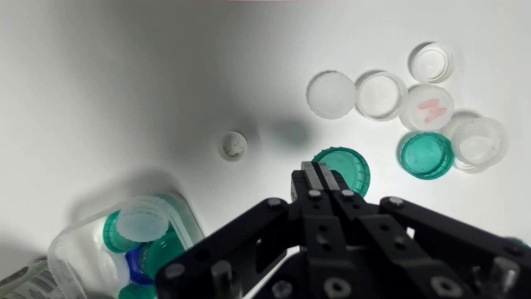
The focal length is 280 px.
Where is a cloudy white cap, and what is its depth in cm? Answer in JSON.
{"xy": [143, 221], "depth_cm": 22.6}
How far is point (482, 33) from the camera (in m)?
0.229
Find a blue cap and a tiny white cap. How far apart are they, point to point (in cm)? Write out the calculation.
Blue cap: pixel (135, 267), depth ~ 26.3 cm
Tiny white cap: pixel (233, 146), depth ~ 25.9 cm
Offset in the image plane ~ 14.4 cm
Depth offset = 26.3 - 25.9 = 0.4 cm
Total distance = sqrt(offset in the image plane**2 + depth offset**2) = sqrt(14.4**2 + 0.4**2) = 14.4 cm
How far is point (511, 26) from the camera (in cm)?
22.7
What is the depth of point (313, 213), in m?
0.107
